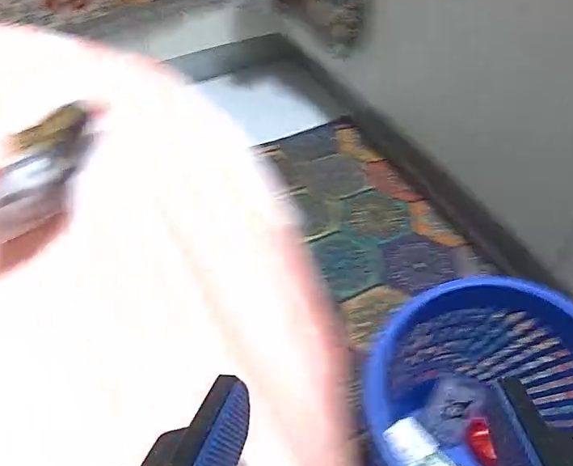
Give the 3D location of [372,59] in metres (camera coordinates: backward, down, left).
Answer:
(-0.886, -0.325, -0.152)

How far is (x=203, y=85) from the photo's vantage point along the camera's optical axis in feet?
3.917

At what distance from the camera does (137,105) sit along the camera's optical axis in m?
0.279

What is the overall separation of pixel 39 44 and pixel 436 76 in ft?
1.928

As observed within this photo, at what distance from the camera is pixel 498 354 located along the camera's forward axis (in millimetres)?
511

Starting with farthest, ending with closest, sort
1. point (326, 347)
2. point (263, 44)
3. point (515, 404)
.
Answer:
1. point (263, 44)
2. point (326, 347)
3. point (515, 404)

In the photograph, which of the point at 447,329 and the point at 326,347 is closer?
the point at 326,347

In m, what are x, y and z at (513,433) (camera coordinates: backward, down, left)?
(-0.086, 0.040, -0.044)

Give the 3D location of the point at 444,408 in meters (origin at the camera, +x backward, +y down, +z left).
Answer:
(-0.543, 0.209, -0.183)

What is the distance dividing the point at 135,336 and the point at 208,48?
42.75 inches

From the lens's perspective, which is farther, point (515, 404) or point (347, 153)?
point (347, 153)

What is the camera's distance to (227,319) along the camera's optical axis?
0.602 feet

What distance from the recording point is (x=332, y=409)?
0.555 ft

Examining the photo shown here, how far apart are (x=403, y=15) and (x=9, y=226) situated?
0.724m

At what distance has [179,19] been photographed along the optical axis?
3.412ft

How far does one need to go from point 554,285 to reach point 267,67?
0.898 metres

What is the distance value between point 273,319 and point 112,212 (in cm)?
9.2

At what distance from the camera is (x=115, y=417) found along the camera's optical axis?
0.156 meters

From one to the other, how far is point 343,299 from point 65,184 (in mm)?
583

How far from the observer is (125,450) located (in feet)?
0.486

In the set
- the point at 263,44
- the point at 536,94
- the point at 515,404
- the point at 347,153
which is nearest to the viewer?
the point at 515,404

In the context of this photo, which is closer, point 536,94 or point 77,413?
point 77,413

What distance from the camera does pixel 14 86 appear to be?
31.1 cm
